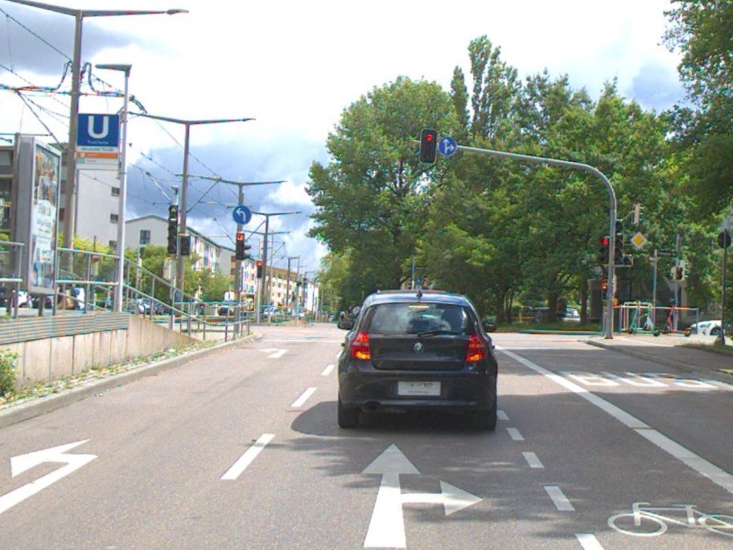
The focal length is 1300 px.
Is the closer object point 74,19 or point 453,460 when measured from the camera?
point 453,460

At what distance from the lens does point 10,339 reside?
15.6 metres

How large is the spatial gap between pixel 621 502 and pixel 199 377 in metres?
13.0

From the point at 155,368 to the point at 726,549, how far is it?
592 inches

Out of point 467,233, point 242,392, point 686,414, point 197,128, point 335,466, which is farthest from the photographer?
point 467,233

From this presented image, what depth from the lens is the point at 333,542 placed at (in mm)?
7872

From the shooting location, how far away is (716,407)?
16894mm

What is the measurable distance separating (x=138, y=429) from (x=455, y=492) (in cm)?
486

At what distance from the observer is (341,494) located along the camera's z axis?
9723mm

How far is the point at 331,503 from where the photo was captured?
9247mm

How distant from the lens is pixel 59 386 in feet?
55.2

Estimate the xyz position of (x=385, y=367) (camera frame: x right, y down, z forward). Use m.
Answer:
(0.20, 0.90, 13.28)

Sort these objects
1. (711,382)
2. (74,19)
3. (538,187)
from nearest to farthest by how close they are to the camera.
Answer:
(711,382) → (74,19) → (538,187)

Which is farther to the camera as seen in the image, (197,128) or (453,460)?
(197,128)

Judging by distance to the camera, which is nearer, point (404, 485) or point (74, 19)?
point (404, 485)

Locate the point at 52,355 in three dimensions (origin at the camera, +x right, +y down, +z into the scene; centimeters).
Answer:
(-416, 103, 1760)

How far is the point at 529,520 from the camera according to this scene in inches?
340

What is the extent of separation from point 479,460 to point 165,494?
124 inches

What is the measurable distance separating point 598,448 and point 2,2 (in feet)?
109

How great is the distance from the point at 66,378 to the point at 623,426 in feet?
26.0

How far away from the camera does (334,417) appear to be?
49.2 feet

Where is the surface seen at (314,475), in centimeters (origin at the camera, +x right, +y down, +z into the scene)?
(-42, 156, 1061)

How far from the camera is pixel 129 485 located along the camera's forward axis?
32.7 ft
